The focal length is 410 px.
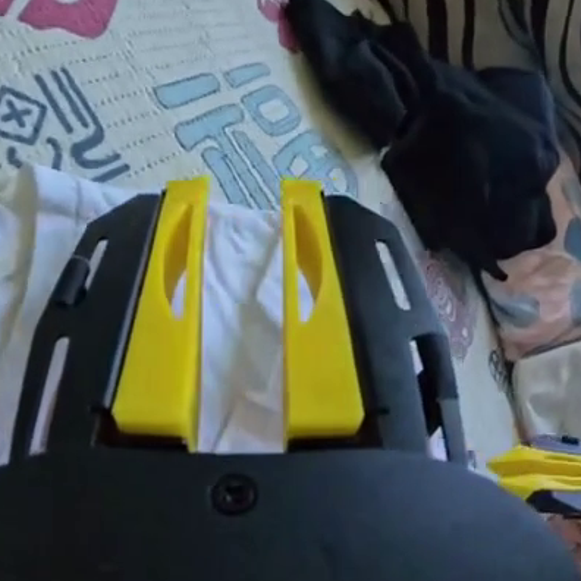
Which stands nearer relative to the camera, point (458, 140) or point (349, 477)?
point (349, 477)

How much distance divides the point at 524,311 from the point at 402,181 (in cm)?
23.4

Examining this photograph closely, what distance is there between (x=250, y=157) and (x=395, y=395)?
0.723 feet

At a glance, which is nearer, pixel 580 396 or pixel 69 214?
pixel 69 214

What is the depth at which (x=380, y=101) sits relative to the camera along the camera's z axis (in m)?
0.342

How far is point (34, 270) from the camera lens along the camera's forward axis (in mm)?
147

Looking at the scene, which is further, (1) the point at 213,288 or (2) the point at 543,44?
(2) the point at 543,44

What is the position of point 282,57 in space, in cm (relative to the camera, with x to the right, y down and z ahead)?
(-0.4, -21.0, 33.5)

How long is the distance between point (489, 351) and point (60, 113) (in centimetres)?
45.9

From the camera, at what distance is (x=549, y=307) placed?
465 millimetres

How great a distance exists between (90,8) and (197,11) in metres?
0.105

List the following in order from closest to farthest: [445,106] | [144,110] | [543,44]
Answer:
[144,110] → [445,106] → [543,44]

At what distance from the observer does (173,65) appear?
0.238 meters

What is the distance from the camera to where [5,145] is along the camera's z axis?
0.488 feet

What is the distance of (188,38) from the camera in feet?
0.837

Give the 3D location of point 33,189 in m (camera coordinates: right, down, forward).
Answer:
(-0.109, -0.037, 0.150)

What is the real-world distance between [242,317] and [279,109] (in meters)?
0.180

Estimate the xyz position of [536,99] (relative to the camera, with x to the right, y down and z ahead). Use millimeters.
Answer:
(281, -192, 381)

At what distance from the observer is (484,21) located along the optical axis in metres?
0.611

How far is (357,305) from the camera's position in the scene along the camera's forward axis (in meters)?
0.086

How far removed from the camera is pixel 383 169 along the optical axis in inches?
15.27

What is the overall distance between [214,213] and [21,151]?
107mm

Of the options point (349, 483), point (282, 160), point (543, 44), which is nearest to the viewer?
point (349, 483)
